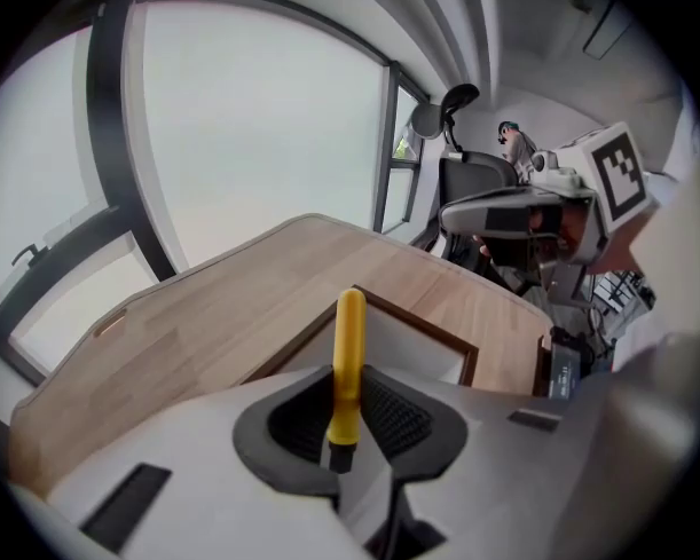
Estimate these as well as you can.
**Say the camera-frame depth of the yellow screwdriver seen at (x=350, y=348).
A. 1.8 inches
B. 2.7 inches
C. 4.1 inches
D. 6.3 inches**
C. 4.1 inches

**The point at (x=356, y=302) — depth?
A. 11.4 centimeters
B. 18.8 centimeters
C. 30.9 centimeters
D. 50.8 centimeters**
A. 11.4 centimeters

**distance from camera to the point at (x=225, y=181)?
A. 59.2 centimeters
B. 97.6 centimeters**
A. 59.2 centimeters

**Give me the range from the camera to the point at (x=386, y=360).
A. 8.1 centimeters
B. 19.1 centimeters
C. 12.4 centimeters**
B. 19.1 centimeters

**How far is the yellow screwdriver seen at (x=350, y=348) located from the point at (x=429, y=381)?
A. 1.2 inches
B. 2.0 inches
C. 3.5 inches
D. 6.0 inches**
B. 2.0 inches

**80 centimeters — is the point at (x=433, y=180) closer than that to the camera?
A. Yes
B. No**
B. No

